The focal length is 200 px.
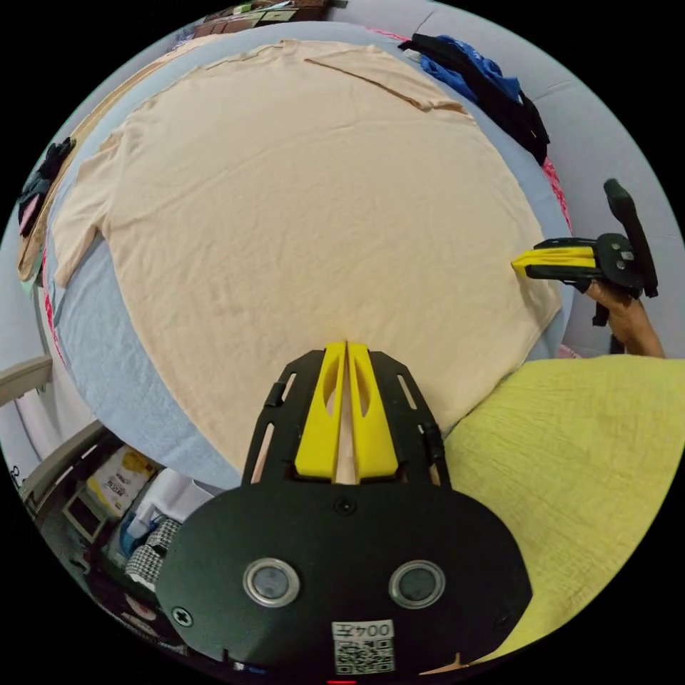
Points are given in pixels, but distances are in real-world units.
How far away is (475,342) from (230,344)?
304 mm

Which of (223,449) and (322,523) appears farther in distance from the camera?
(223,449)

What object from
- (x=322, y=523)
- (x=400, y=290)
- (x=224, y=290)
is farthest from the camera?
(x=400, y=290)

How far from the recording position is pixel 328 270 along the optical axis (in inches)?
7.52

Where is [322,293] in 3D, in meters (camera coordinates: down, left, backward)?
(-0.055, 0.022, -0.193)

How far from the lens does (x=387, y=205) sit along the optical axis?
0.193 m

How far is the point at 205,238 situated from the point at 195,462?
0.843ft

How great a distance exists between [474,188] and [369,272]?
25.0 centimetres

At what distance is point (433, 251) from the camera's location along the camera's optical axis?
215mm

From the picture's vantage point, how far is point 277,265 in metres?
0.178

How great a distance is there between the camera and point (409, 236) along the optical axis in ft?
0.673

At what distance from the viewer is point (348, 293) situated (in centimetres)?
19.9

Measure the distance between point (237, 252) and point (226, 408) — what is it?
0.158m

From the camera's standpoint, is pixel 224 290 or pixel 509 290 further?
pixel 509 290

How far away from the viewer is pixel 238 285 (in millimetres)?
172

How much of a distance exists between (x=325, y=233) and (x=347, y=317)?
0.089 metres

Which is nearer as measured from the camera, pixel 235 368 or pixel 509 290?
pixel 235 368

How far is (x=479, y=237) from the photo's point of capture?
0.228 metres

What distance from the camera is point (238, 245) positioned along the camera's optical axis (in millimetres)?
165

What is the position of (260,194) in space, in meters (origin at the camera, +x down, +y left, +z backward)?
(-0.160, 0.089, -0.161)

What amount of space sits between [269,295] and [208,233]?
0.096m

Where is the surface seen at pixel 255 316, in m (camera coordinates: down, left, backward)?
(-0.031, 0.086, -0.180)

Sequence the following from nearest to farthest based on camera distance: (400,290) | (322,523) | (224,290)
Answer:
(322,523) → (224,290) → (400,290)
